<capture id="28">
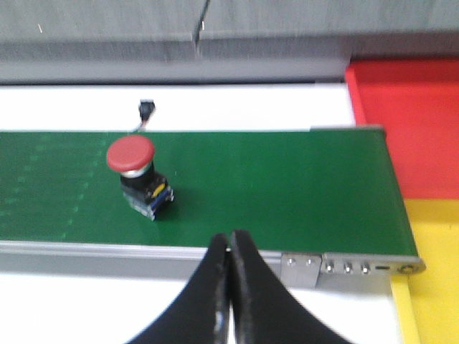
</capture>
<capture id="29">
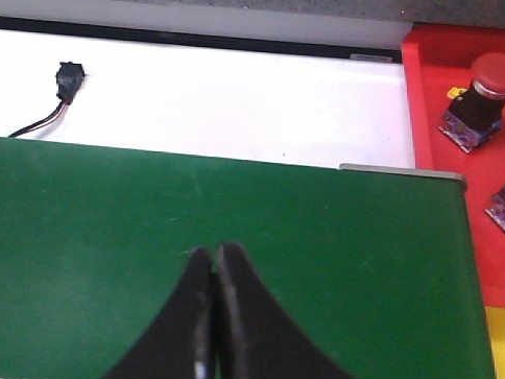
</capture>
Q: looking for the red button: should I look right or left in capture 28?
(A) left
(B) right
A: A
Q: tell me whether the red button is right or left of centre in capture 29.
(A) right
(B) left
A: A
